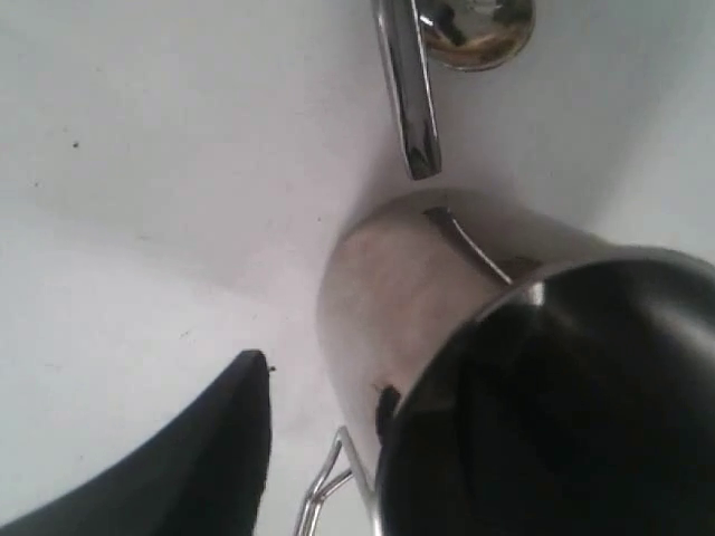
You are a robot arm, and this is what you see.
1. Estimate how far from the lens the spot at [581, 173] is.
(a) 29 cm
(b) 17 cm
(b) 17 cm
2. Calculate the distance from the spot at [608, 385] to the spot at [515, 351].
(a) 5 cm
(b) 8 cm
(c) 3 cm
(c) 3 cm
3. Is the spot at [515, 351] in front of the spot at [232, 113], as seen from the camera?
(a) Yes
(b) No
(b) No
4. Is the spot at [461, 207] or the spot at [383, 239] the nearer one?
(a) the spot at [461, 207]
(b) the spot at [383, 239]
(b) the spot at [383, 239]
